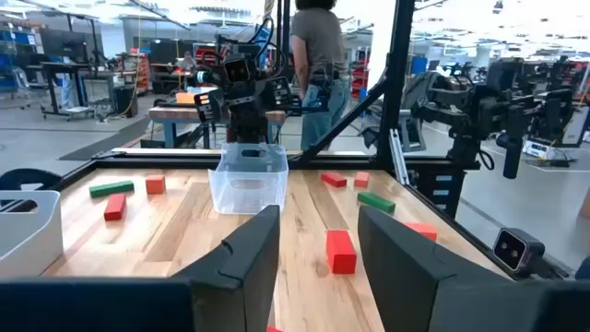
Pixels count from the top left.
Operator: Teleop check — nudging the hand 0.1 metres forward, would it still be short of the long red block near (x=341, y=253)? Return a boolean.
Robot: true
Operator: If the end effector should aim straight at the long red block near (x=341, y=253), what in-plane move is needed? Answer in meters. Leave out the unit. Count right and up as positive.
Robot: +0.05, -0.18
